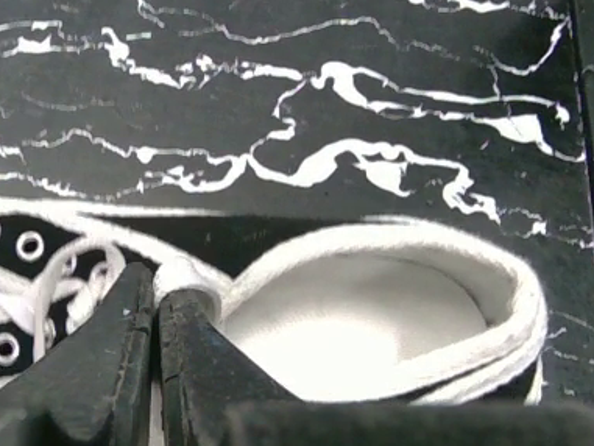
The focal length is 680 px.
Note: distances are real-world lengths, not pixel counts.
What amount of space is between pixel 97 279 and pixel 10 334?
3.2 centimetres

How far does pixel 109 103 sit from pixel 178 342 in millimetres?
202

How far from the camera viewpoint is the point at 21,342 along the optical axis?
183mm

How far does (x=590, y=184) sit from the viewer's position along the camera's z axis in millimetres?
295

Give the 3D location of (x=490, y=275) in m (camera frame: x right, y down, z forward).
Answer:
(0.047, 0.013, 0.181)

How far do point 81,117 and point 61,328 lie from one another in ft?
0.41

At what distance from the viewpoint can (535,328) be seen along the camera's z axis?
0.17 metres

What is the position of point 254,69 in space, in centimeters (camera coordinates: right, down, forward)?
(-1.9, -6.7, 29.7)

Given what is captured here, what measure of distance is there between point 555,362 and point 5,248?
18.9 centimetres

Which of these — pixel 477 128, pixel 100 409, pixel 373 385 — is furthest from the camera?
pixel 477 128

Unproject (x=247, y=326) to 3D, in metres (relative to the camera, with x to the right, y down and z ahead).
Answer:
(-0.015, 0.029, 0.193)

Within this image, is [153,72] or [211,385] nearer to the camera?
[211,385]

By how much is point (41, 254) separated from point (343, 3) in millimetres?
194

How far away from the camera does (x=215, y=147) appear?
10.89 inches

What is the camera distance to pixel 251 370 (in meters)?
0.09

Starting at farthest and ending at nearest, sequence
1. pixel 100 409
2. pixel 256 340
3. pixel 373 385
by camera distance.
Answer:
pixel 256 340
pixel 373 385
pixel 100 409

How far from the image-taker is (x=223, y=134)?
0.28 meters

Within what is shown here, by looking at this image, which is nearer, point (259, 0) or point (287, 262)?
point (287, 262)

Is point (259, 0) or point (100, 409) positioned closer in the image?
point (100, 409)

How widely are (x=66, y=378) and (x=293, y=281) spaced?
112 millimetres

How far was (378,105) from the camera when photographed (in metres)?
0.29

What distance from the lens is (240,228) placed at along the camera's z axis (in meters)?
0.19

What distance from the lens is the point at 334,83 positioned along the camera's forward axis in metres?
0.30
